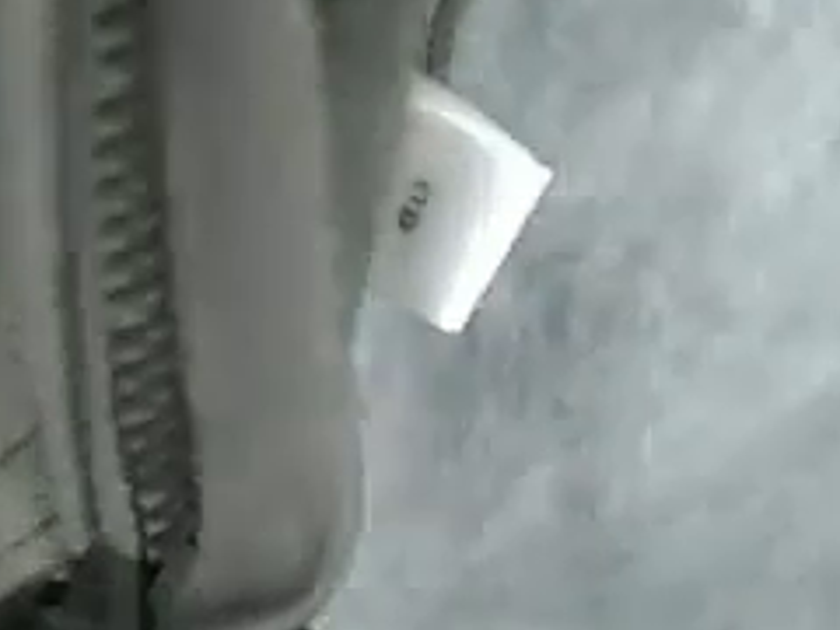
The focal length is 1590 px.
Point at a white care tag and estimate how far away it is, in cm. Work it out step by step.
Position in the image: (453, 211)
Endpoints: (396, 276), (490, 120)
Apparent span = sqrt((490 - 396)**2 + (276 - 120)**2) = 182 px
True span ~ 2.1 cm
Distance = focal length * true span / apparent span = 1590 * 2.1 / 182 = 18.3 cm
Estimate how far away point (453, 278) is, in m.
0.174
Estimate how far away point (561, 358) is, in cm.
21.8
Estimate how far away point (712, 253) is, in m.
0.212
